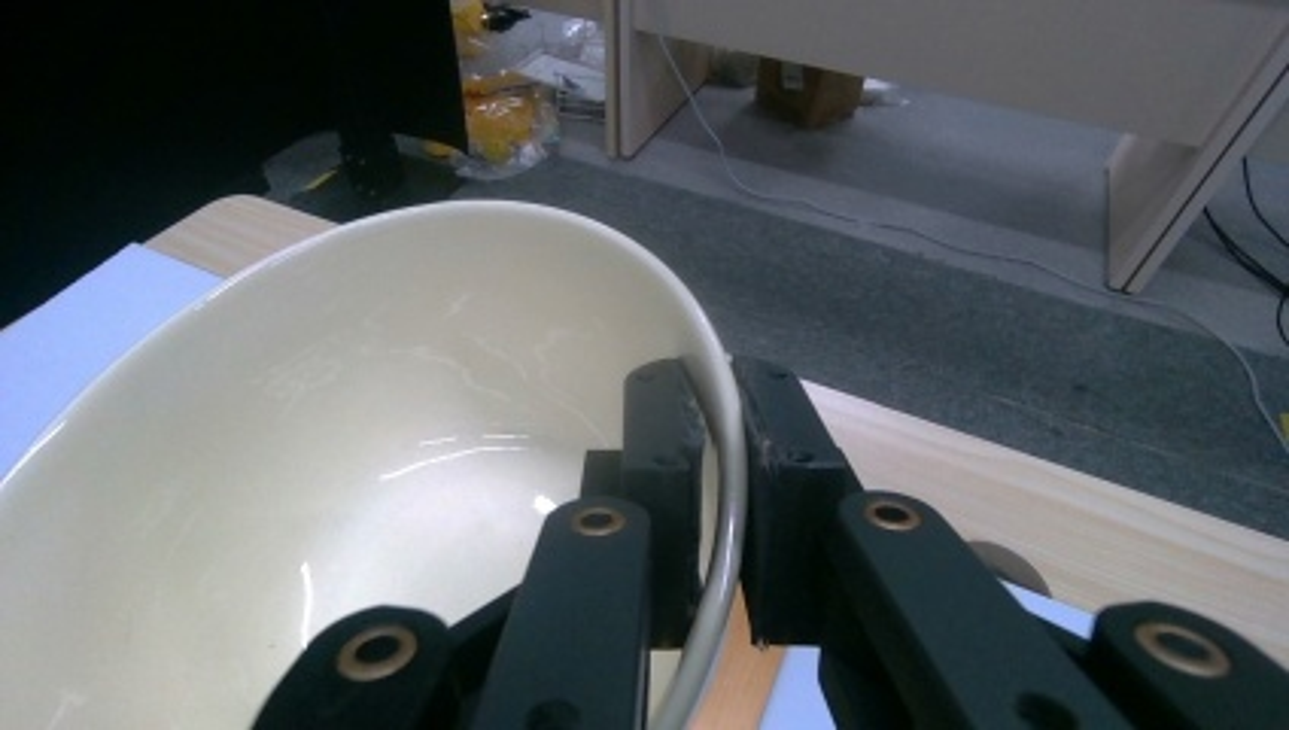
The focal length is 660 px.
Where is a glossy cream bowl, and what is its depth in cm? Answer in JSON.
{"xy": [311, 463], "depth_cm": 13.9}
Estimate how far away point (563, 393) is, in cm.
13.8
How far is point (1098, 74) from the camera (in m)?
1.181
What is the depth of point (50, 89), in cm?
92.7
